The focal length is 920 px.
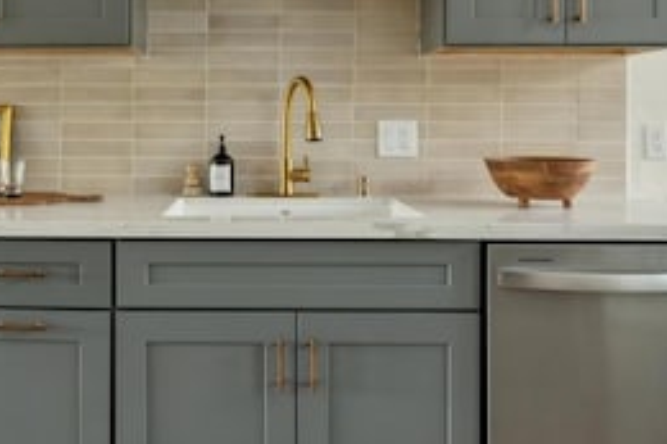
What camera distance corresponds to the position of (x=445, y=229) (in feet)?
7.68

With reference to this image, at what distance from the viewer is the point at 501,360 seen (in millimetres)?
2397

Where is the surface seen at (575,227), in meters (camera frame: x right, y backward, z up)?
(0.59, -2.37, 0.00)

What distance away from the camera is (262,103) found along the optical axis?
3.02 meters

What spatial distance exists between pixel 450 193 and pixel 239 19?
903mm

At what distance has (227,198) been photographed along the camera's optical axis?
2.90m

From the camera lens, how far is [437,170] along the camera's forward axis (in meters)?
3.10

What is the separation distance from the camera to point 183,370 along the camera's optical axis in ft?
7.69

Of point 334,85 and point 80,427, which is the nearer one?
point 80,427

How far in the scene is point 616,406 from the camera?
8.00 feet

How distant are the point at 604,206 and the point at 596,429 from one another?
67cm

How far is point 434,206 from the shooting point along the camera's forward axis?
2.86 metres

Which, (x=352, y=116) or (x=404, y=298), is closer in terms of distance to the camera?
(x=404, y=298)

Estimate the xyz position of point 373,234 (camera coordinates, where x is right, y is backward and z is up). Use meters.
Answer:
(0.09, -2.33, -0.03)

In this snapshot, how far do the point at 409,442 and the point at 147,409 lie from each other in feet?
2.17

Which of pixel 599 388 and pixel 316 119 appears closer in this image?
pixel 599 388

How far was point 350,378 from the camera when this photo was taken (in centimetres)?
238

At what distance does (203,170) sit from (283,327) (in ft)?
2.77

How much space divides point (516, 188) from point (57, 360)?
1.36 meters

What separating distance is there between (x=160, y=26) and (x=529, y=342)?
1.52m

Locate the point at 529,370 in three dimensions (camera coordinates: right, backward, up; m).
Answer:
(0.48, -2.40, -0.36)
